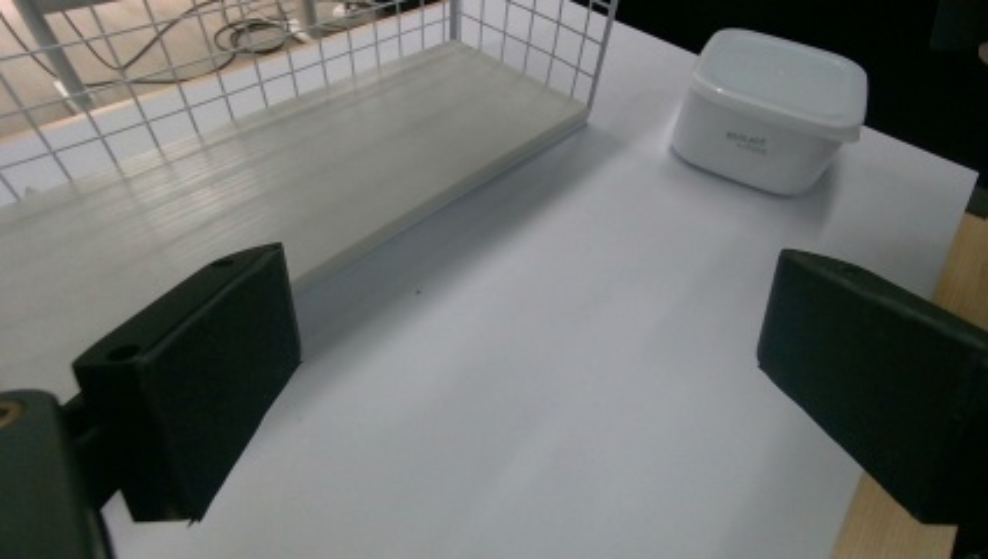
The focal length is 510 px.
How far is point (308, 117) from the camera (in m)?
0.35
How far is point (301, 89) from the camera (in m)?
0.39
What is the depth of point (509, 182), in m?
0.35
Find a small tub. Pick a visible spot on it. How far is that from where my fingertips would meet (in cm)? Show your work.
Where the fingertips would meet: pixel (539, 288), depth ≈ 11.2 cm
Small tub: pixel (772, 110), depth ≈ 32.6 cm
Ahead = object depth - fingertip depth = 32.6 - 11.2 = 21.4 cm
Right of the fingertips ≈ 17.1 cm
Down from the fingertips ≈ -11.2 cm
Distance = sqrt(ahead^2 + right^2 + down^2) = sqrt(21.4^2 + 17.1^2 + (-11.2)^2) = 29.6 cm
